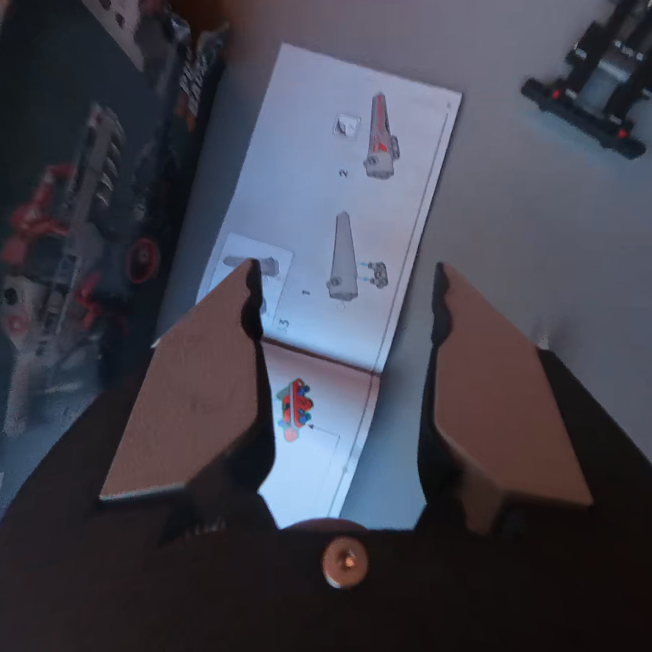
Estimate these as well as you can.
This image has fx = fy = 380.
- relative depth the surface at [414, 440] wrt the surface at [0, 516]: 83 mm
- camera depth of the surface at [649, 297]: 238 mm
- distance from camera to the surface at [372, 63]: 243 mm
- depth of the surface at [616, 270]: 239 mm
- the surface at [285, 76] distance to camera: 245 mm
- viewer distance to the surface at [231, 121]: 249 mm
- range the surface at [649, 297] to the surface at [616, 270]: 28 mm
